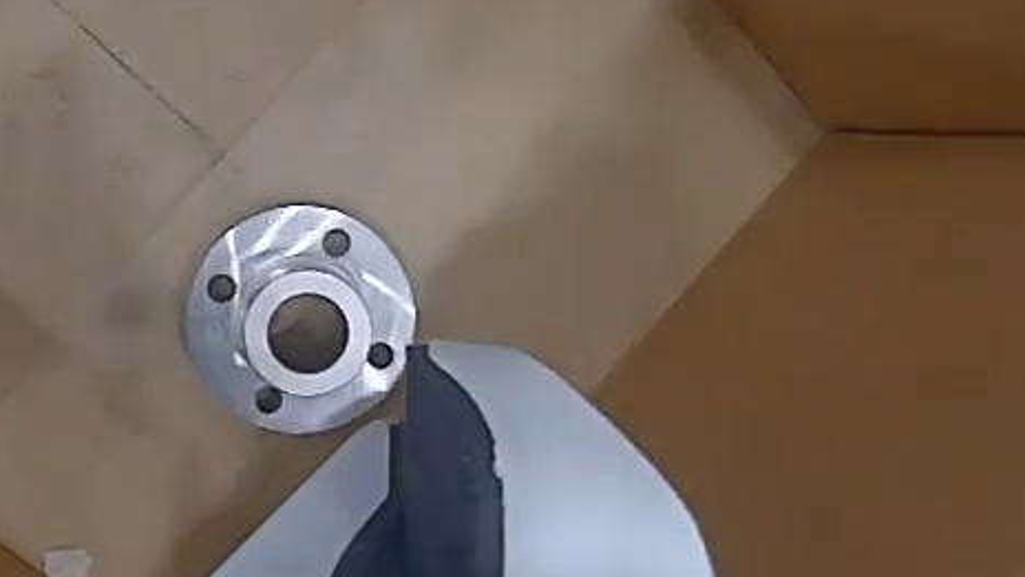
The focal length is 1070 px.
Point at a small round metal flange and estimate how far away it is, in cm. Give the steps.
Pixel: (305, 303)
Edges: (212, 386), (389, 248)
Size in the image = √((389 - 212)² + (386 - 248)²) = 224 px
Real size ≈ 5.5 cm
Distance = focal length · real size / size in the image = 1070 · 5.5 / 224 = 26.3 cm
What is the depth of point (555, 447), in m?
0.109
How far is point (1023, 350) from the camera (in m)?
0.172
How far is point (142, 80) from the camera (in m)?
0.248
